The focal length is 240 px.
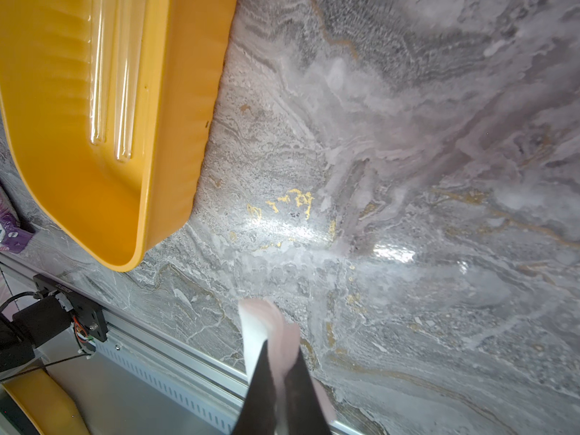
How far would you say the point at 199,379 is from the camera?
32.6 centimetres

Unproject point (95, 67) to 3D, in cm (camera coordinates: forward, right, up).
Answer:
(20.7, -17.5, 12.5)

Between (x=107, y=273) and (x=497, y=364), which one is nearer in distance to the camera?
(x=497, y=364)

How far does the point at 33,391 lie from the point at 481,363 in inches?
36.72

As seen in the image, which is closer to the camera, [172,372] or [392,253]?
[392,253]

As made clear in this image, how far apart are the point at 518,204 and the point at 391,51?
0.326ft

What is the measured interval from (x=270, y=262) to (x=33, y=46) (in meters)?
0.244

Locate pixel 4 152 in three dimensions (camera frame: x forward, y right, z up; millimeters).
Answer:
(347, -437, 92)

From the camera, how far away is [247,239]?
212 millimetres

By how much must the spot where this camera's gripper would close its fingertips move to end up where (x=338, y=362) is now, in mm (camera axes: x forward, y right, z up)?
(122, 46, -69)

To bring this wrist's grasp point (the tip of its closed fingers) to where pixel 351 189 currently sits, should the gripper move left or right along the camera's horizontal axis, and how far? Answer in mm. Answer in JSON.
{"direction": "right", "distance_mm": 45}

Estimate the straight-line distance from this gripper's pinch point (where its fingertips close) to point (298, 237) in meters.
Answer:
0.102

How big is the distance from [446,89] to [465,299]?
4.58 inches

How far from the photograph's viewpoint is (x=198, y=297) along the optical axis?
0.880ft

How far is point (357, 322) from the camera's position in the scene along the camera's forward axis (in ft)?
0.642

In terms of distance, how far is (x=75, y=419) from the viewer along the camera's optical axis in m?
0.609

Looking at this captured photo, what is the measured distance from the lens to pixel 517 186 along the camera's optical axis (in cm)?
13.0

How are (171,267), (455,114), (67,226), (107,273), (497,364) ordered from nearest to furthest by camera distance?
(455,114), (497,364), (67,226), (171,267), (107,273)

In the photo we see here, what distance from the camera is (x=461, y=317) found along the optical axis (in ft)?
0.535

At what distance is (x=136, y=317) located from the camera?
1.133 ft

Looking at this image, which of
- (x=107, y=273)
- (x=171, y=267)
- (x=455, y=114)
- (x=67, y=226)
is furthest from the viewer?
(x=107, y=273)

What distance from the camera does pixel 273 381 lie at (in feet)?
0.242

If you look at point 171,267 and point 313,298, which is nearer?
point 313,298

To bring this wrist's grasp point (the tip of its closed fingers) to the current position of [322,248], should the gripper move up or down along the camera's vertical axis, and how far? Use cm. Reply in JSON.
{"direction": "up", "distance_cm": 2.7}

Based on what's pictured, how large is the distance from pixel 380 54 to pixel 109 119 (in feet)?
0.783

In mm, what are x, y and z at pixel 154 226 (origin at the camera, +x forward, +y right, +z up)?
(166, -96, -6)

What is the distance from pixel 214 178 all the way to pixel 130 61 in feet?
0.367
